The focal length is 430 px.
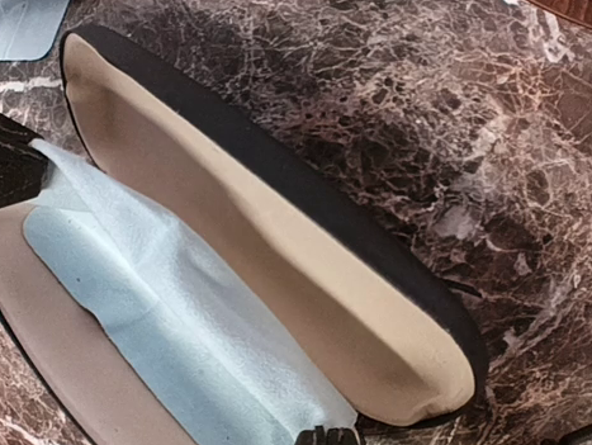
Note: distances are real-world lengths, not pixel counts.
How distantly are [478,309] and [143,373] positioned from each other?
10.5 centimetres

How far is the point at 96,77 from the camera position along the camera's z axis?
0.375ft

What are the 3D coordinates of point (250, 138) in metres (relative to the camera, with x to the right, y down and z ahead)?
(-0.010, -0.018, 0.092)

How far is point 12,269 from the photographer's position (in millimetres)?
128

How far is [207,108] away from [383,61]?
0.069 meters

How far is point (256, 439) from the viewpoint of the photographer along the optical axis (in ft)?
0.374

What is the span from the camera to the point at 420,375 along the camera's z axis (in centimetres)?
8.9

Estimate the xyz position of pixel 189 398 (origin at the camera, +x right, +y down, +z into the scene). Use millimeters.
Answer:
(-32, 52, 120)

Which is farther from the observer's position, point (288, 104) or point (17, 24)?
point (17, 24)

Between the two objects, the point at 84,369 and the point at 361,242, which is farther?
the point at 84,369

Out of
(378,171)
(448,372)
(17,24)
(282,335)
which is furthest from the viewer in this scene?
(17,24)

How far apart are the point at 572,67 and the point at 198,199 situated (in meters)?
0.125

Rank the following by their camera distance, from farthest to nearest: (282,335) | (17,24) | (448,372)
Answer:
(17,24) → (282,335) → (448,372)

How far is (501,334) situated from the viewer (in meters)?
0.120

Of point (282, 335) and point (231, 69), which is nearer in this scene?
point (282, 335)

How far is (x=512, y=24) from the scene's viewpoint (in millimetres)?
124

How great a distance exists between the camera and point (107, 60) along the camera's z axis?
0.102m

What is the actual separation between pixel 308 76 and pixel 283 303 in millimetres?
78

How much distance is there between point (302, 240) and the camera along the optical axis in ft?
0.303

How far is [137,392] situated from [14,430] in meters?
0.122

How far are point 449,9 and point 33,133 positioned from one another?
13.5 centimetres

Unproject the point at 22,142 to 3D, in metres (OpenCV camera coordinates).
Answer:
(-0.072, -0.021, 0.098)

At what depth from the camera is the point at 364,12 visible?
0.138m
